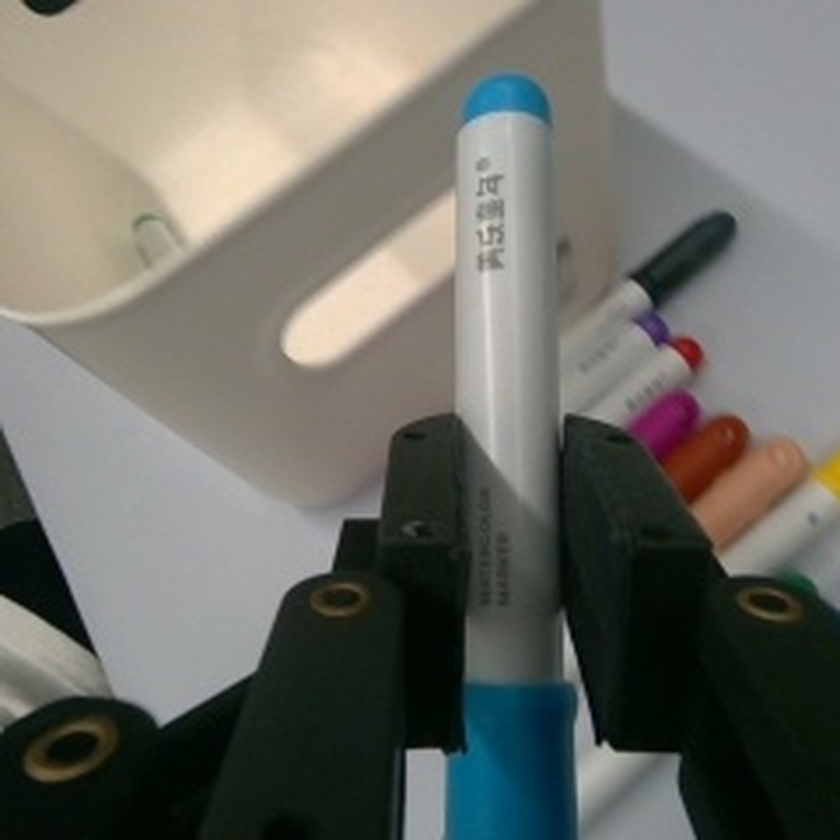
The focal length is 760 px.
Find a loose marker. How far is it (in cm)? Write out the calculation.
Position in the image: (740, 474)
Opposite edges: (732, 466), (768, 510)
Span in the image = sqrt((768 - 732)**2 + (510 - 466)**2) = 57 px
Actual span ~ 1.7 cm
Depth = focal length * actual span / span in the image = 760 * 1.7 / 57 = 22.7 cm
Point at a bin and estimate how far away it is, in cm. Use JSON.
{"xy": [215, 194], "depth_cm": 37.6}
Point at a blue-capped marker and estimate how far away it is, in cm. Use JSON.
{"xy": [509, 351], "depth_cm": 9.9}
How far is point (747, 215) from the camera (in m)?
0.29
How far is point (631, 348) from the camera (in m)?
0.27
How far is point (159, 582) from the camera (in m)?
0.29
